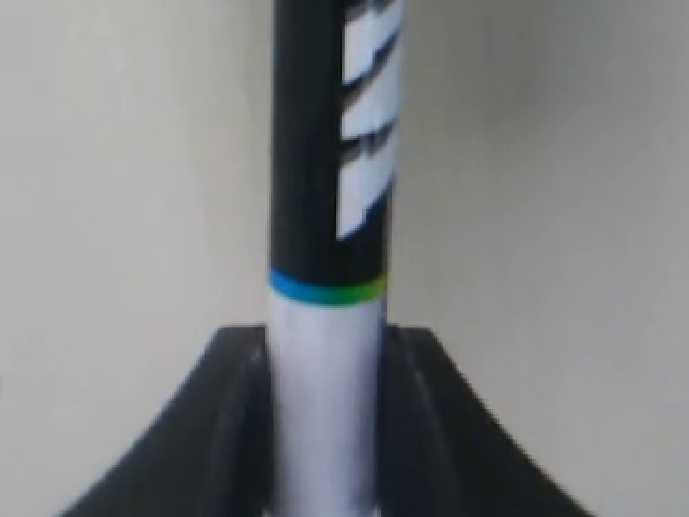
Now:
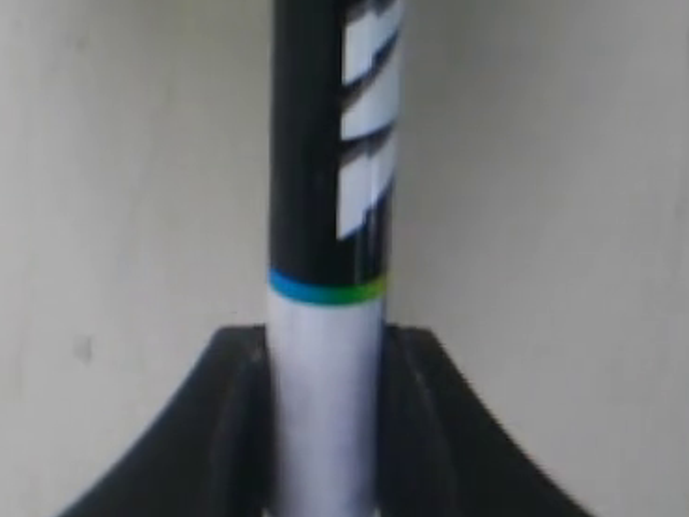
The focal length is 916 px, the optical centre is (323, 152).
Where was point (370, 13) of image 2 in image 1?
moved
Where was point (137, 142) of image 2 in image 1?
out of view
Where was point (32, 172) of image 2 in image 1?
out of view
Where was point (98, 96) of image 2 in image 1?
out of view
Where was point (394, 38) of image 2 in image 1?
moved
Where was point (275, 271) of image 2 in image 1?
moved
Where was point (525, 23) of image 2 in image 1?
out of view
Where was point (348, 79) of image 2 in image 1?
moved
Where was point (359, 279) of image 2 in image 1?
moved
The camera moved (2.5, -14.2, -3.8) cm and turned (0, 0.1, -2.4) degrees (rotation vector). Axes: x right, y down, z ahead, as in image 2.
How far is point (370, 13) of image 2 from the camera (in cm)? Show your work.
Match in image 1: it moved, so can't triangulate
Depth by eye ≈ 8.7 cm
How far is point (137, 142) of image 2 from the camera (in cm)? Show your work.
Match in image 1: out of view, so can't triangulate
Depth by eye ≈ 13.9 cm
